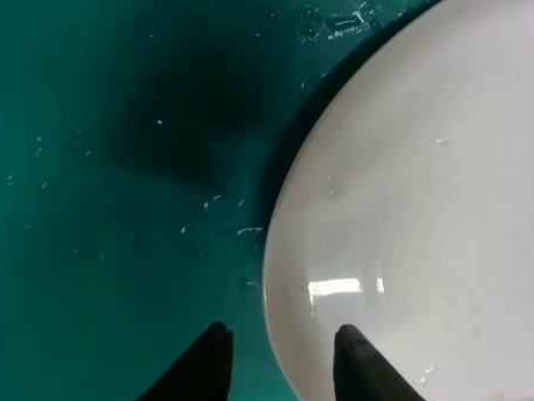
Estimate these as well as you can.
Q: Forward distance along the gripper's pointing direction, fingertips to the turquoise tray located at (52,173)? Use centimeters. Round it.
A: 4 cm.
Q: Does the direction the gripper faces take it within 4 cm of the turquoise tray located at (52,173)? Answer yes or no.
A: No.
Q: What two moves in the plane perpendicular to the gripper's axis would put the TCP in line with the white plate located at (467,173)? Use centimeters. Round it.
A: Right 6 cm, up 3 cm.
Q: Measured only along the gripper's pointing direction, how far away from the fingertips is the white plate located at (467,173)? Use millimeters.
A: 46 mm.
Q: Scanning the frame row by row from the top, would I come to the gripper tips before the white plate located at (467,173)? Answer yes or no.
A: No.
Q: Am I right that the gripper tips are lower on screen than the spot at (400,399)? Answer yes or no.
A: No.
